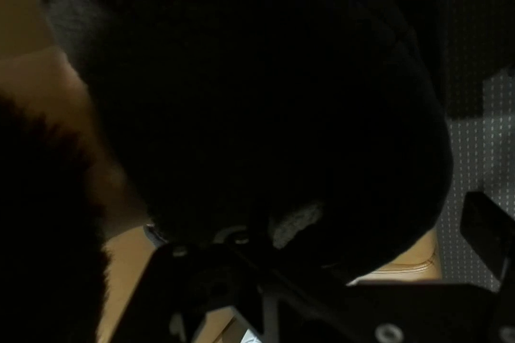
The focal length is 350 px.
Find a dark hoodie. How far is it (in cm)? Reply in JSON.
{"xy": [308, 119], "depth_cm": 17.0}
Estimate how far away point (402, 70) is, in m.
0.153
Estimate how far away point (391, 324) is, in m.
0.071
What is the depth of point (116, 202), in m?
0.159
